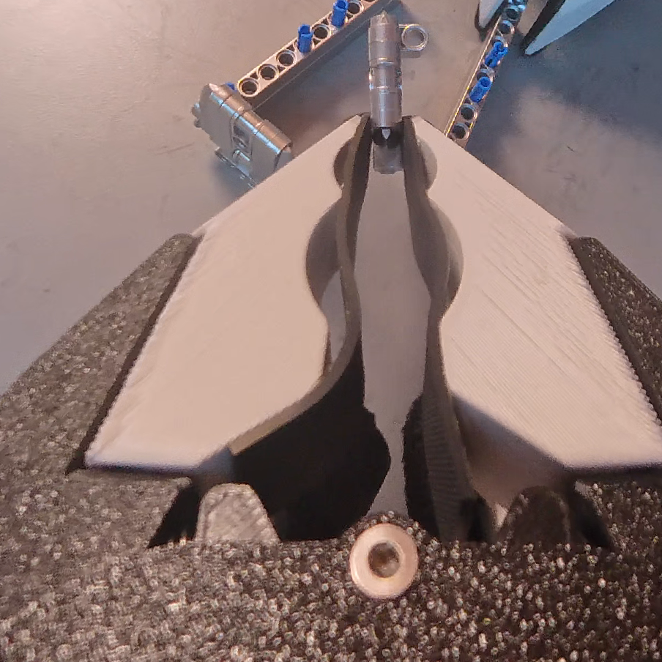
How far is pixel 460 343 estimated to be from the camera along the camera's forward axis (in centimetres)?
7.9

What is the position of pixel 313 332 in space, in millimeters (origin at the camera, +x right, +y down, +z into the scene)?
(-2, -2, 83)

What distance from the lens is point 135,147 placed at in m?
0.185

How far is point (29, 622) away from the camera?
0.060 metres

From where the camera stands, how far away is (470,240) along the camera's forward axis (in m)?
0.093

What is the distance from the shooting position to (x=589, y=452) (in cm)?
6.7

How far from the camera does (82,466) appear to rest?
72 millimetres

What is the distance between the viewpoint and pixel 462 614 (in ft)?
0.181

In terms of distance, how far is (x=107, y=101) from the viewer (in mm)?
185

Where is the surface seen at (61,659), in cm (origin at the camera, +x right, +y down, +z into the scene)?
(-2.0, 2.3, 5.6)

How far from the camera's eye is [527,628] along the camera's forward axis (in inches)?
2.12
